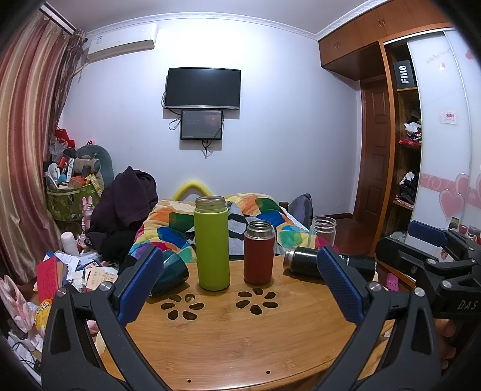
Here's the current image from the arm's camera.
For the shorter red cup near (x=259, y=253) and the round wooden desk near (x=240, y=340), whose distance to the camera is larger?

It's the shorter red cup.

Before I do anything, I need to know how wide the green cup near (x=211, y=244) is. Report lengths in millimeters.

The green cup near (x=211, y=244): about 60 millimeters.

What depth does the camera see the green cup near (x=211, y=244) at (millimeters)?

I'd estimate 311 millimeters.

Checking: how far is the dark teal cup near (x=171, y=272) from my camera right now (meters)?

Roughly 0.304 meters from the viewpoint.

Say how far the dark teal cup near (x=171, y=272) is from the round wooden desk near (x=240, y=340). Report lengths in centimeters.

Close to 17.4 centimeters.

